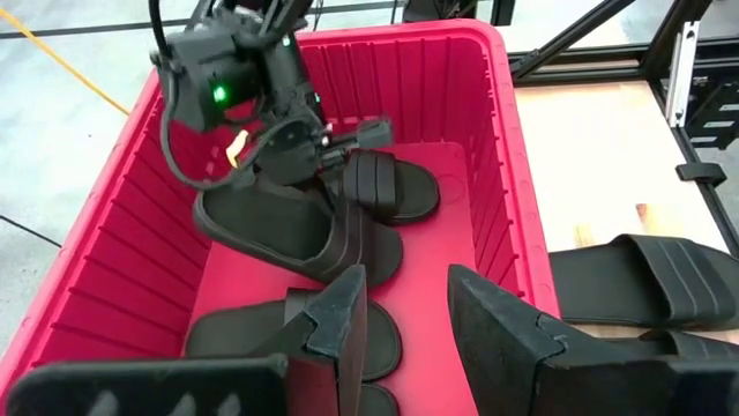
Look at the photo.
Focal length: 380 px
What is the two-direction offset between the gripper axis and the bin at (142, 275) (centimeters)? The gripper should go 27.1 cm left and 15.5 cm down.
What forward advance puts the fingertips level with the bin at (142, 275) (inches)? 10.7 in.
